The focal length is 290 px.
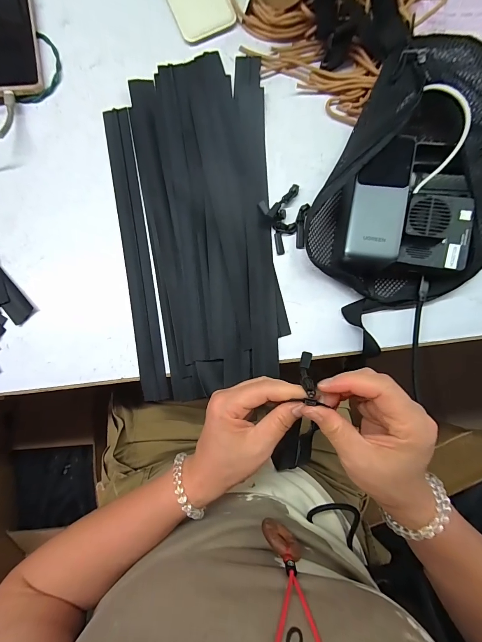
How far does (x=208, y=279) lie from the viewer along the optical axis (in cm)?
33.1

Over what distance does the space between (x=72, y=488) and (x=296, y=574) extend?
2.390 ft

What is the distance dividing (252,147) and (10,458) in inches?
34.83

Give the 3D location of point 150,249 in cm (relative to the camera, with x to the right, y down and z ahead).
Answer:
(-11.1, -8.2, 33.7)

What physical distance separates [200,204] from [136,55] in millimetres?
214

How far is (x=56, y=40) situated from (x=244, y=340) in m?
0.436

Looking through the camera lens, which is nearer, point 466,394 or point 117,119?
point 117,119

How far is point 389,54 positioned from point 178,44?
24.2cm

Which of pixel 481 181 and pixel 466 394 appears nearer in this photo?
pixel 481 181

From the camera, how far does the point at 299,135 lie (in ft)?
1.231

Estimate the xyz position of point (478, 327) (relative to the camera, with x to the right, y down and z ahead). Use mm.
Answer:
(268, 13, 364)

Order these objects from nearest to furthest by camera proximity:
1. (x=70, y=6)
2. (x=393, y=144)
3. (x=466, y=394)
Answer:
(x=393, y=144), (x=70, y=6), (x=466, y=394)

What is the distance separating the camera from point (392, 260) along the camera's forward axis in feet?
1.029

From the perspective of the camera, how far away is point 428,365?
3.910 ft

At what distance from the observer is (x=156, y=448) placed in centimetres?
40.2

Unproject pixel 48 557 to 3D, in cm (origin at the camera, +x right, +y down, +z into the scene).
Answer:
(-18.7, 23.0, 23.6)

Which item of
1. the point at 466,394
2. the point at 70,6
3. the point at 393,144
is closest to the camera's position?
the point at 393,144

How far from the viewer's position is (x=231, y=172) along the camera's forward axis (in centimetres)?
35.0

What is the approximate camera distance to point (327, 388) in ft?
0.751

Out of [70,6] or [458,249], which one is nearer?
[458,249]

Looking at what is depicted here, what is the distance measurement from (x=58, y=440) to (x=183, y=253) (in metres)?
0.700

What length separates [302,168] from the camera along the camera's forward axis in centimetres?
37.1

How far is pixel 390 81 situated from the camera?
0.342m
